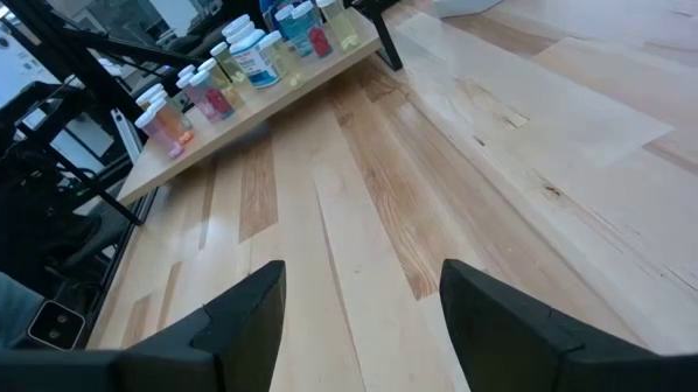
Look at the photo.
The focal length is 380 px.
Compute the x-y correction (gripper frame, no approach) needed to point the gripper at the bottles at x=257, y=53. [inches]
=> Move the gripper 4.0 in left and 3.0 in up.
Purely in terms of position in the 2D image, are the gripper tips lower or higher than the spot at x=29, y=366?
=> The gripper tips are higher in the 2D image.
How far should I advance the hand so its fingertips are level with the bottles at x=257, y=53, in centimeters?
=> 41.4 cm ahead.
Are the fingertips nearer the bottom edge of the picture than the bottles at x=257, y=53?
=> Yes.
